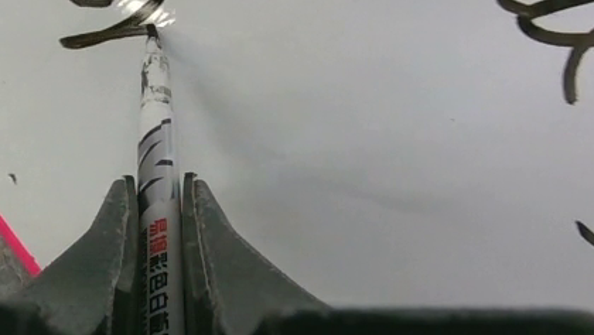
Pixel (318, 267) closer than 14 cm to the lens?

No.

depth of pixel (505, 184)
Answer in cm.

Pixel (505, 184) has a depth from the camera of 17.8 cm.

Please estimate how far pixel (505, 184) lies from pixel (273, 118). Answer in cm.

The vector from pixel (505, 184) to pixel (273, 118) has a length of 6.4 cm.

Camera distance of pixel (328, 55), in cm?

The estimated depth of pixel (328, 55) from the camera is 16.9 cm.

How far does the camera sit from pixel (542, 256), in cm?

Relative to the camera, pixel (542, 256) sits at a depth of 18.7 cm.

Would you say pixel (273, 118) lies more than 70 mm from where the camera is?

Yes.

